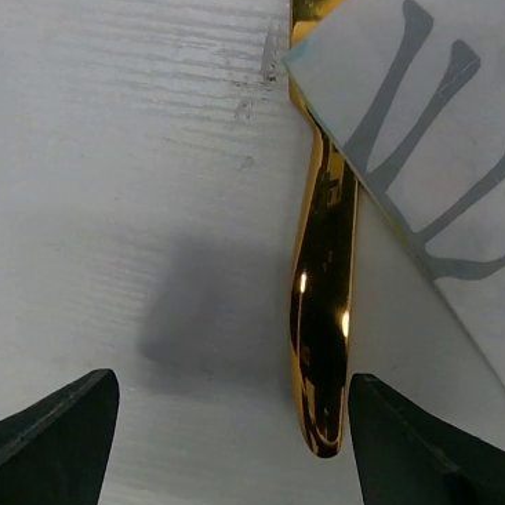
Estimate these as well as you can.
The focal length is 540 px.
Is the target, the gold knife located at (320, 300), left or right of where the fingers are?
Right

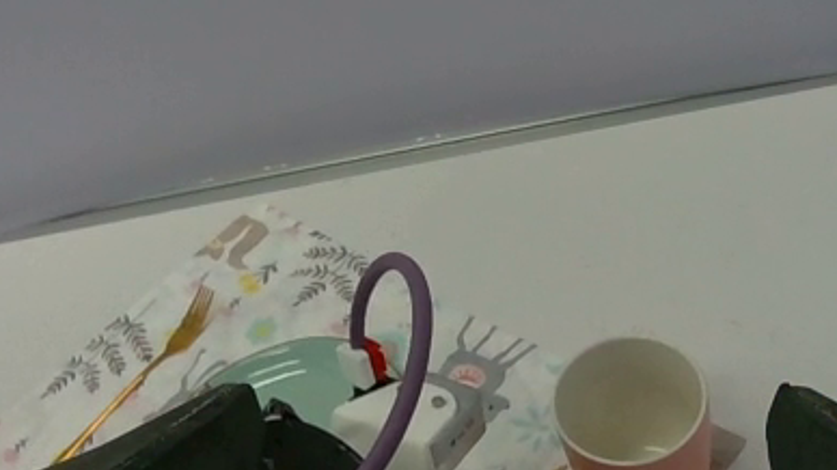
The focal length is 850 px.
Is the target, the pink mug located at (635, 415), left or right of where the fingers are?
Right

